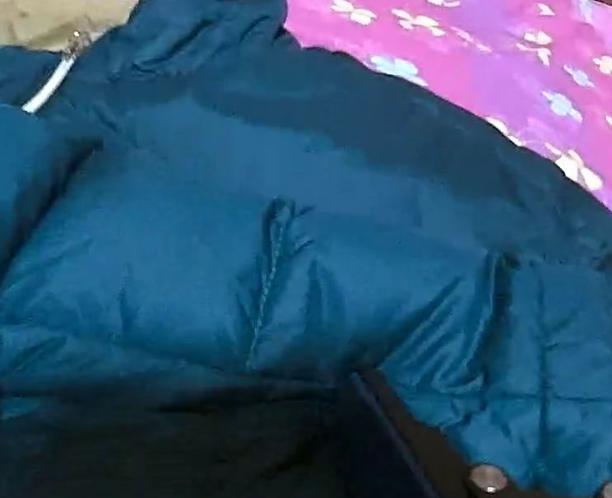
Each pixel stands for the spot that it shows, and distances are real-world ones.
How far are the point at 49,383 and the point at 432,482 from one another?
0.078 metres

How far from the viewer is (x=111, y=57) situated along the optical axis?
7.03 inches

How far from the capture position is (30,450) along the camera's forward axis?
3.48 inches

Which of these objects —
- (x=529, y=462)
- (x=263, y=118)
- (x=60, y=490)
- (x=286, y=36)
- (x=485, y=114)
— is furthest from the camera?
(x=485, y=114)

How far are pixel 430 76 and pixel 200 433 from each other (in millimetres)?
274

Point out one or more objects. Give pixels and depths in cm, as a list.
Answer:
- jacket [186, 202]: 11.8 cm

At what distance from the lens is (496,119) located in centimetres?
29.2

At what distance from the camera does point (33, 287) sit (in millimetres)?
98

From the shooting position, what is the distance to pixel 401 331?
11.5 cm

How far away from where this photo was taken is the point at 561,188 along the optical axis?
20.4 centimetres

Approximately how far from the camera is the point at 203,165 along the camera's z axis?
15.9cm

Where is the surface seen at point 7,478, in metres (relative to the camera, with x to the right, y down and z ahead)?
(-0.056, 0.047, 0.080)

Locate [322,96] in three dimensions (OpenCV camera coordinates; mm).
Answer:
(8, -57, 186)

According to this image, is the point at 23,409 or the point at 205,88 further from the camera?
the point at 205,88

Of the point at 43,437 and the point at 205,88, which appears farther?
the point at 205,88

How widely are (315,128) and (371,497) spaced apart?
12.1 cm

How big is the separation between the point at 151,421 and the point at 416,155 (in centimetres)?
12.9

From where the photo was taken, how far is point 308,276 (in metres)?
0.112
